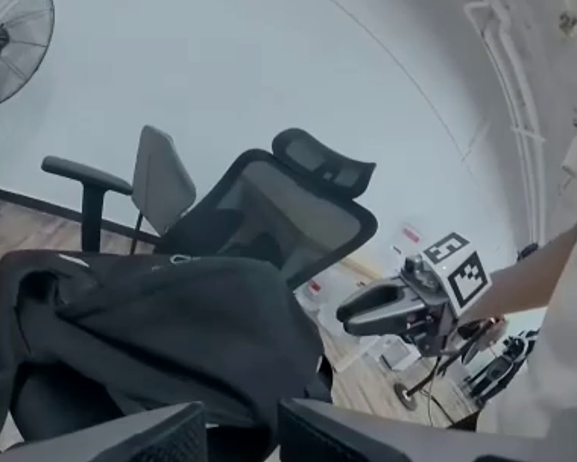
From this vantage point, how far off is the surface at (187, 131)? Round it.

135 cm

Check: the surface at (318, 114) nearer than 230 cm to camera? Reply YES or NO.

YES

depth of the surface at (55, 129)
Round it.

98 cm

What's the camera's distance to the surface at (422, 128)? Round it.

196 cm

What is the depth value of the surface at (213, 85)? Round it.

130 cm

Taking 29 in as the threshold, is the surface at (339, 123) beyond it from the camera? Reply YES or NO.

YES

